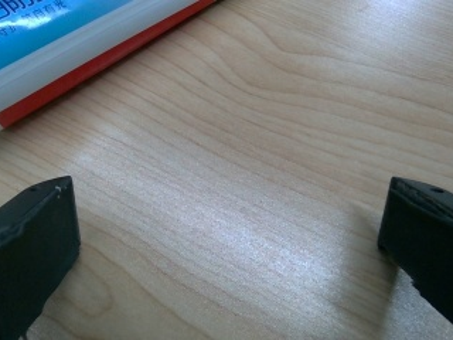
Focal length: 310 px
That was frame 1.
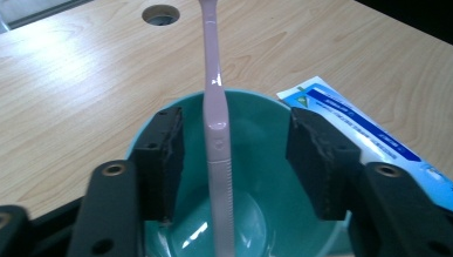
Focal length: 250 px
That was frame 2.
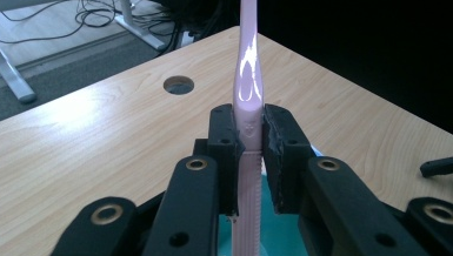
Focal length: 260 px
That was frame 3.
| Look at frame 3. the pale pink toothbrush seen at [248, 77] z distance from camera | 9.6 cm. |
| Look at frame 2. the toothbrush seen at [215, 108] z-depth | 10.3 cm. |
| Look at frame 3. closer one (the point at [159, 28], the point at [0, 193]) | The point at [0, 193]. |
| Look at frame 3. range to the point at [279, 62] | 48.5 cm. |
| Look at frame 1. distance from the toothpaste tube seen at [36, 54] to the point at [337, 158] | 10.8 cm. |
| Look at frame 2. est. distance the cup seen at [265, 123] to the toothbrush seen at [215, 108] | 3.6 cm. |
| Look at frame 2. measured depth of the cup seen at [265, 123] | 12.9 cm. |
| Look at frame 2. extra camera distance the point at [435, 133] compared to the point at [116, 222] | 19.8 cm. |
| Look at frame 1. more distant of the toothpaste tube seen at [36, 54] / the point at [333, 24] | The point at [333, 24]. |
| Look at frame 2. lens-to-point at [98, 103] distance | 24.0 cm. |
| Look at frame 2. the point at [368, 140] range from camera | 20.7 cm. |
